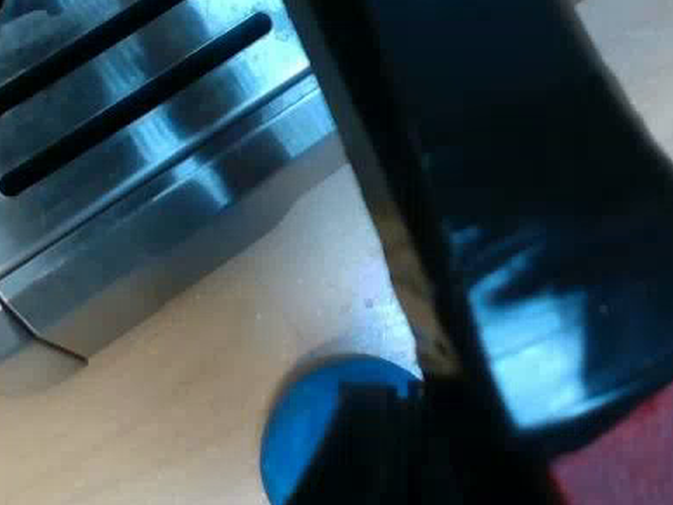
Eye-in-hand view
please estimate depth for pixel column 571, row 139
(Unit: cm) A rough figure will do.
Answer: 9
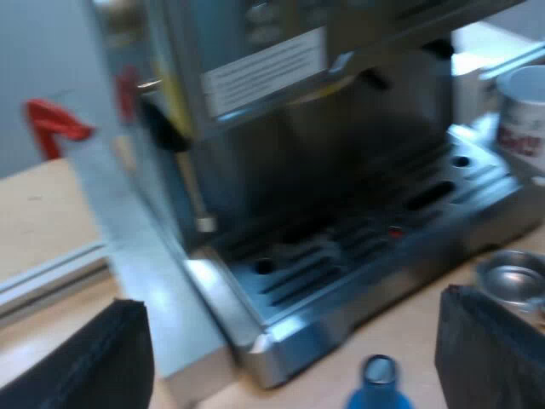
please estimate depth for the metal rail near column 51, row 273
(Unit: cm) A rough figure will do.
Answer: 51
